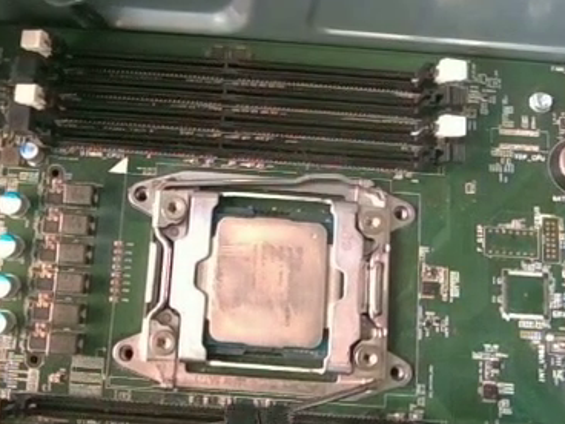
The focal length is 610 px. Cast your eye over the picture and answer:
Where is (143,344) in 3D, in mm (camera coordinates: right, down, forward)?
(-47, 45, 204)

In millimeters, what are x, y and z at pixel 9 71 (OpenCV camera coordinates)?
(-102, -53, 218)

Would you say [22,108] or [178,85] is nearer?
[22,108]

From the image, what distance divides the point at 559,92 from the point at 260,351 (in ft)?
0.49

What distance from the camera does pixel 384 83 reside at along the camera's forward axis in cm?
23.0

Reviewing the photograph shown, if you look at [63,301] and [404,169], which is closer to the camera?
[63,301]

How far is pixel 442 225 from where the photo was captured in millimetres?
227

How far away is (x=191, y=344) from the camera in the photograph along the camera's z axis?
20.4cm

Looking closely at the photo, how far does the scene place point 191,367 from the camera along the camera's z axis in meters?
0.21

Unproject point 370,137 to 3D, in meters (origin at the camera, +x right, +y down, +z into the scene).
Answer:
(0.032, -0.027, 0.227)

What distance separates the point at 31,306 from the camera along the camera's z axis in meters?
0.21

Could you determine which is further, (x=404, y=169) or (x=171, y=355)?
(x=404, y=169)

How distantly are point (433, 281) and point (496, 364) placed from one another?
1.40 inches

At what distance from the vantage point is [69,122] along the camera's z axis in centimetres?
21.6

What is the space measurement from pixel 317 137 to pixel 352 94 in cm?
2.1

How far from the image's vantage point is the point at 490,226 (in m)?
0.23

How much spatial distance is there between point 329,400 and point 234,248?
6.1cm

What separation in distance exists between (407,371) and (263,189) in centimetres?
8.0

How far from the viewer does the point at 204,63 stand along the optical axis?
225 millimetres

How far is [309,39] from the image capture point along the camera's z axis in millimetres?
231

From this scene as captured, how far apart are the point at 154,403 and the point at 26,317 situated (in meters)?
0.05
